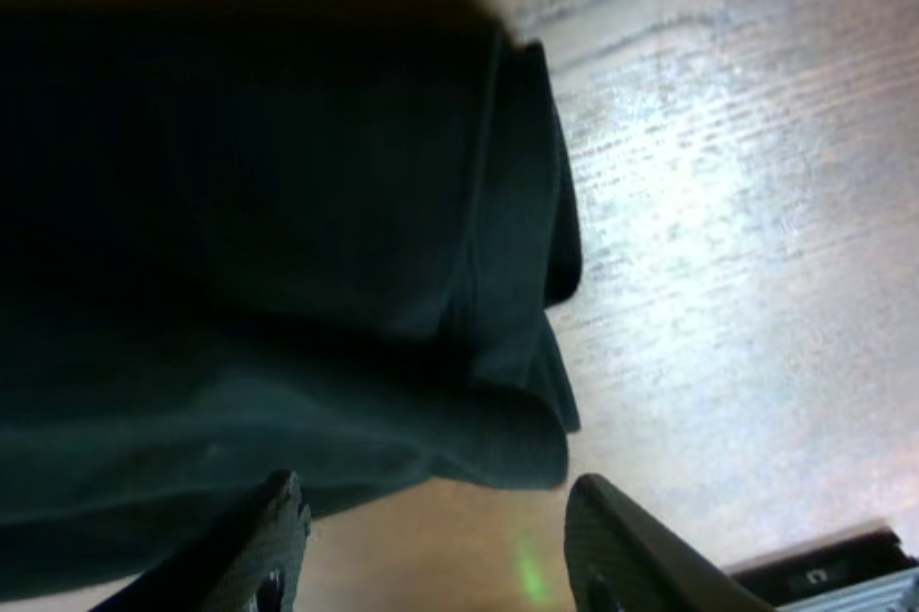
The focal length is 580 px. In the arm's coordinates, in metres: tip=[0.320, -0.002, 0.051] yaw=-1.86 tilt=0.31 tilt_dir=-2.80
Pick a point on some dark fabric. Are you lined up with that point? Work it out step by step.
Dark fabric: pixel (227, 252)
Spot straight below the gripper: (399, 336)
Gap right in the image ~ -0.032 m
Gap up in the image ~ 0.022 m
Image right, in the arm's axes = (cos(yaw), sin(yaw)) = (cos(-1.86), sin(-1.86)) = (-0.285, -0.958)
Image up, in the arm's axes = (-sin(yaw), cos(yaw)) = (0.958, -0.285)
Move = gap right * image right + gap up * image up = -0.032 * (-0.285, -0.958) + 0.022 * (0.958, -0.285) = (0.030, 0.024) m
Target = tip + move = (0.320, -0.002) + (0.030, 0.024) = (0.350, 0.022) m
Distance to move = sqrt(0.030**2 + 0.024**2) = 0.038 m
Lined up (within 0.02 m)? 0.038 >= 0.02, so no
